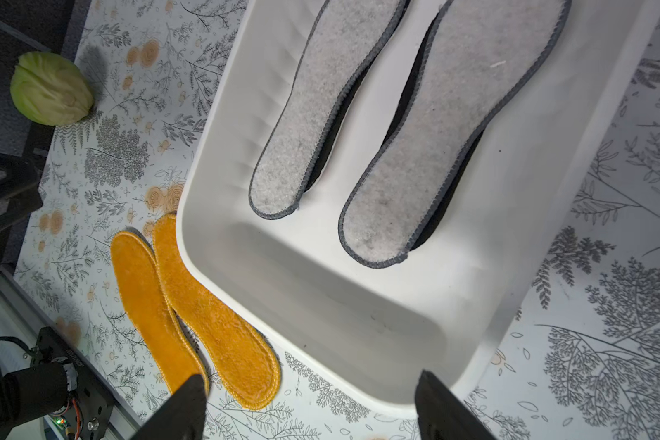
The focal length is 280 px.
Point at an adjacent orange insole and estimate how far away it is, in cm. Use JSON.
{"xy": [242, 355], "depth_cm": 27.9}
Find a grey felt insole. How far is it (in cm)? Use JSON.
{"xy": [360, 14], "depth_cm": 24.7}
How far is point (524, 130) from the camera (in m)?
0.20
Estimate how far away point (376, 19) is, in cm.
24.1
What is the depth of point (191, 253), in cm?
23.9
